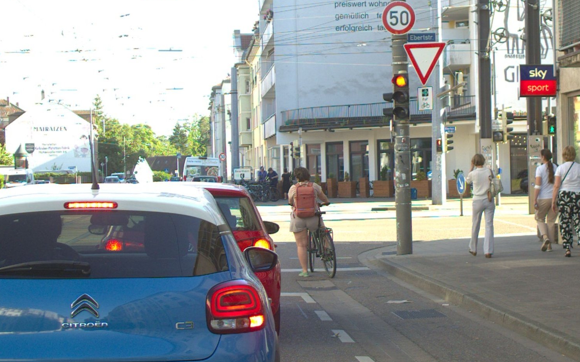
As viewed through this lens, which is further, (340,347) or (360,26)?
(360,26)

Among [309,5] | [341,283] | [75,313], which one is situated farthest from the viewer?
[309,5]

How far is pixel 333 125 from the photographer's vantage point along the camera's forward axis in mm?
69297

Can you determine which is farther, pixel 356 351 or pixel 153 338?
pixel 356 351

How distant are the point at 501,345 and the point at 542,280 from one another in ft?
15.9

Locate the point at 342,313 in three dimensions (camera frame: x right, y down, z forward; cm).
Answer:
(59, 148, 1506)

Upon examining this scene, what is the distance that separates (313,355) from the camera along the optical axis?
11.4m

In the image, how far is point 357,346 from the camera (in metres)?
12.0

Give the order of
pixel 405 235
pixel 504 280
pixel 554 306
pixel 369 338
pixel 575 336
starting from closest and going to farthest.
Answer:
pixel 575 336 → pixel 369 338 → pixel 554 306 → pixel 504 280 → pixel 405 235

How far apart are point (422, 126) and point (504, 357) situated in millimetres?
58316

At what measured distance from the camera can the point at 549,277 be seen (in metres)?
16.8

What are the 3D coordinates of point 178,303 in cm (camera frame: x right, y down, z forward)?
(-47, 52, 566)

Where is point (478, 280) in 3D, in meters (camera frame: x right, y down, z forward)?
(2.41, 1.27, 17.07)

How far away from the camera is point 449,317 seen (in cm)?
1410

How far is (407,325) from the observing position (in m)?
13.7

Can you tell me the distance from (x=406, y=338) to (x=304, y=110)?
203 ft

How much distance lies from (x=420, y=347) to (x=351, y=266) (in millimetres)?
9595

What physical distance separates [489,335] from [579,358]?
69.0 inches

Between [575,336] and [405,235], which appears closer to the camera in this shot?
[575,336]

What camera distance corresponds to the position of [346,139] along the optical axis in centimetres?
7351

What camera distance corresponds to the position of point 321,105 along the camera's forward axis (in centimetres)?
7393

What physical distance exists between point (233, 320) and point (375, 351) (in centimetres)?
623

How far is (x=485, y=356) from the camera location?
1110 centimetres
